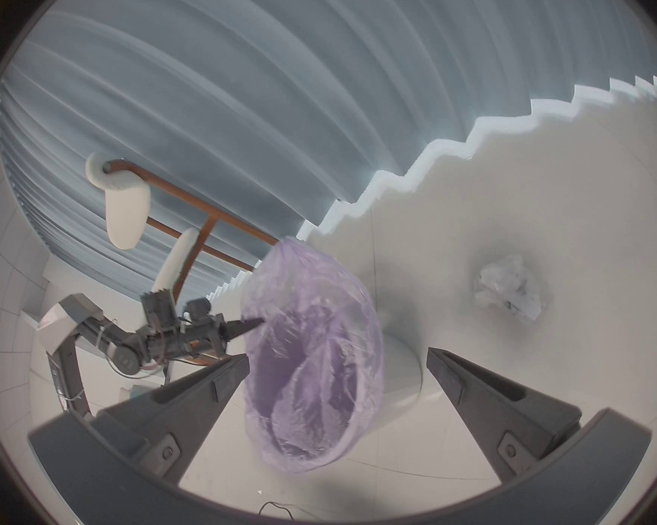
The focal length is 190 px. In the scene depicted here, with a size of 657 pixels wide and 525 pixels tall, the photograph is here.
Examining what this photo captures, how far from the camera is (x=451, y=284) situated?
35.5 centimetres

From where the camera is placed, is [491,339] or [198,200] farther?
[198,200]

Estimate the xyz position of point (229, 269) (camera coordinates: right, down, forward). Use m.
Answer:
(-0.653, 0.046, 1.205)

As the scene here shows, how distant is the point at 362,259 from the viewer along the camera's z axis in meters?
0.57

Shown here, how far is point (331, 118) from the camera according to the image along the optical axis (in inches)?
19.46

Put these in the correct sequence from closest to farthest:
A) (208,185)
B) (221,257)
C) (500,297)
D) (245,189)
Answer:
(500,297) → (208,185) → (245,189) → (221,257)

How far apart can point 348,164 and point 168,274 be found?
0.59m

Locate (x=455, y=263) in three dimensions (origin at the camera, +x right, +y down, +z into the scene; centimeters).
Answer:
(27.2, 0.3, 36.7)

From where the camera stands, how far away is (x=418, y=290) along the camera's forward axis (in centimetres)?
40.5

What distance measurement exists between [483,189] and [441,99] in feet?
0.86

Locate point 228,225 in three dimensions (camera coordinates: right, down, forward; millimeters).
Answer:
(-463, -168, 835)

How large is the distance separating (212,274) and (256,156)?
3.388ft

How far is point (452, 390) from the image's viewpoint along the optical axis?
0.07 m

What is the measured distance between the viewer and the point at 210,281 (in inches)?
55.30

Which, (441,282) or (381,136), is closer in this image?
(441,282)

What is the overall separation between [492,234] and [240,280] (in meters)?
1.34

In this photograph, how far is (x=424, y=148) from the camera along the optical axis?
1.743 ft

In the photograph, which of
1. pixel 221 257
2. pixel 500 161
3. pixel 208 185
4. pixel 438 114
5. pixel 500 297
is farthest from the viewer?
pixel 221 257

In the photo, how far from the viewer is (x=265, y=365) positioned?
0.29m

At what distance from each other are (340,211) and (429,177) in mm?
365

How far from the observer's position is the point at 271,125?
43.6cm

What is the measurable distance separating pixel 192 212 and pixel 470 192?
3.333 ft

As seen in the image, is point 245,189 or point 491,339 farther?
point 245,189
